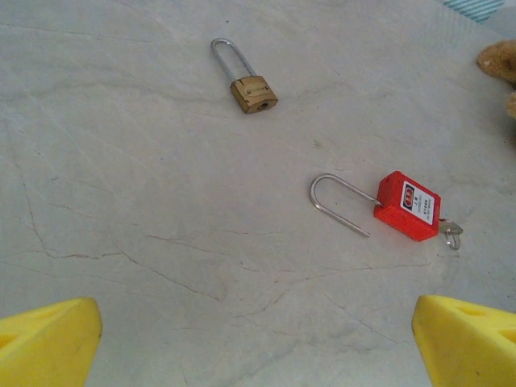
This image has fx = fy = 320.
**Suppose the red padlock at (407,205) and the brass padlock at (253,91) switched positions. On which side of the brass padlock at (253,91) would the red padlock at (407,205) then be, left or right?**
left

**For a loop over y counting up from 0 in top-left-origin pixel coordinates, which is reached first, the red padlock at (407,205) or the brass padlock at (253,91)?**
the brass padlock

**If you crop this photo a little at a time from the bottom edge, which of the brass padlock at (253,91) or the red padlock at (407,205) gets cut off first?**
the red padlock

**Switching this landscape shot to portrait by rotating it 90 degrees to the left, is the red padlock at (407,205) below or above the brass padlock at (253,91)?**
above

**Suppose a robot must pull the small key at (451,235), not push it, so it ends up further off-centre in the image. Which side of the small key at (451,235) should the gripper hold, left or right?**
right

